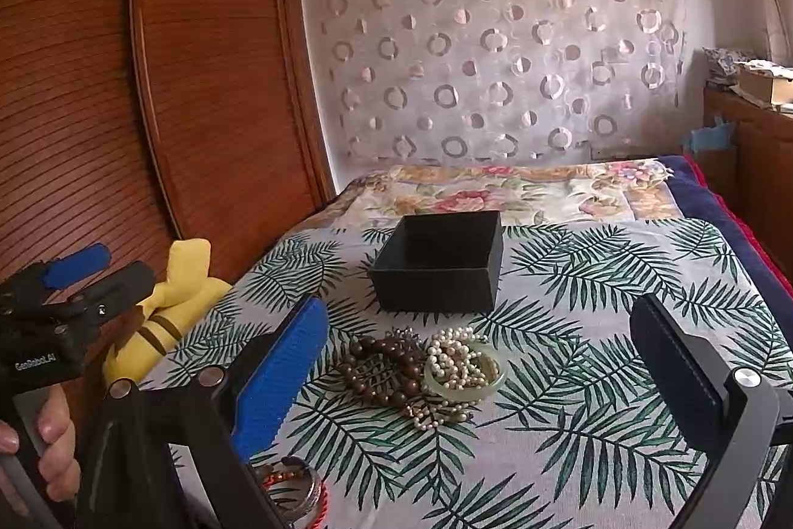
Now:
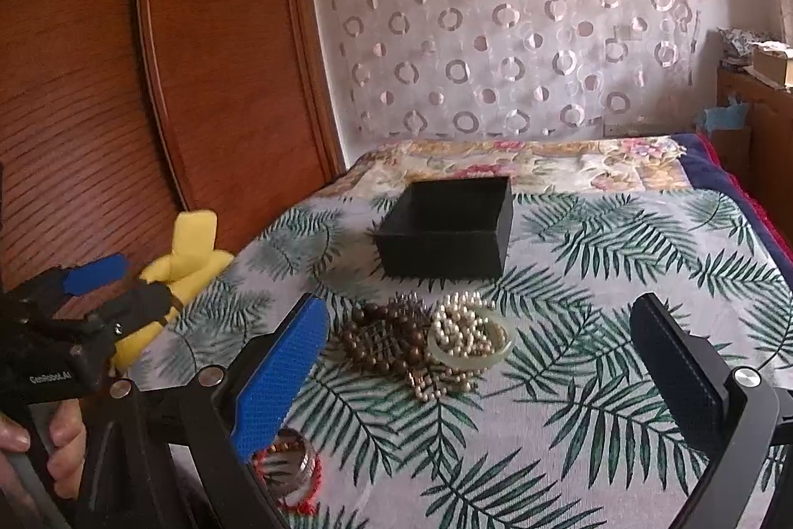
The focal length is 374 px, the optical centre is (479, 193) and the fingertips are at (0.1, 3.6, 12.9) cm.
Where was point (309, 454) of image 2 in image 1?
[315, 482]
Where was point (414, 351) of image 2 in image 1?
[411, 383]
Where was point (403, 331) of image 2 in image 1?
[400, 364]
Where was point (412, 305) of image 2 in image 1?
[408, 339]
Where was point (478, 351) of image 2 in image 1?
[472, 383]
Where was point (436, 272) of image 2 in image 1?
[430, 307]
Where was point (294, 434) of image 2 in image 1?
[299, 463]
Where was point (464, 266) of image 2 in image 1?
[456, 301]
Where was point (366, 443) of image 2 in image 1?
[368, 471]
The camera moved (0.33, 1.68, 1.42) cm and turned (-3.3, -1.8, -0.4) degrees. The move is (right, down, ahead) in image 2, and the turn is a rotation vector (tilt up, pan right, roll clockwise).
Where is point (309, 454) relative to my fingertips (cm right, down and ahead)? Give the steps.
Match in image 1: (315, 482)
Lens distortion: too large to triangulate
Estimated depth: about 19.5 cm
Right of the camera: about -12.0 cm
Down from the camera: about 18.4 cm
Offset = (right, down, depth) - fingertips = (-12.0, 18.4, 19.5) - (0.1, 3.6, 12.9) = (-12.1, 14.8, 6.6) cm
Between the fingers? no
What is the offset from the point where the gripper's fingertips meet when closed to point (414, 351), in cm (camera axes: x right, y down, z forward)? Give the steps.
Match in image 1: (411, 383)
Lens distortion: too large to triangulate
Estimated depth: about 27.2 cm
Right of the camera: about -5.2 cm
Down from the camera: about 12.4 cm
Offset = (right, down, depth) - fingertips = (-5.2, 12.4, 27.2) - (0.1, 3.6, 12.9) = (-5.3, 8.8, 14.3) cm
Between the fingers? no
